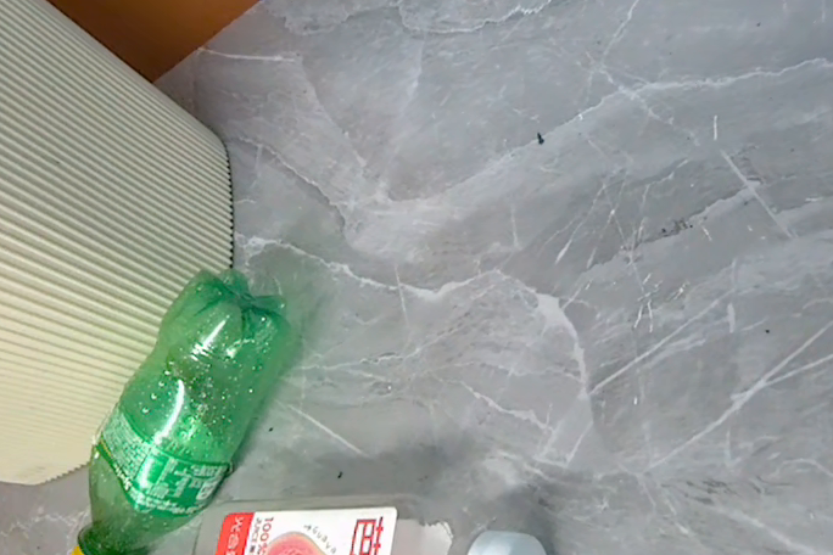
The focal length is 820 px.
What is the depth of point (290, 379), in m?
0.431
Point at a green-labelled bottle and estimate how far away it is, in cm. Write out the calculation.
Location: (193, 399)
Opposite edges: (115, 407), (227, 471)
Size in pixels = sqrt((227 - 115)^2 + (471 - 407)^2) = 129 px
Actual size: about 5.9 cm
Depth = focal length * actual size / size in pixels = 820 * 5.9 / 129 = 37.5 cm
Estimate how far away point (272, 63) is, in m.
0.560
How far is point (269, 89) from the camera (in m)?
0.549
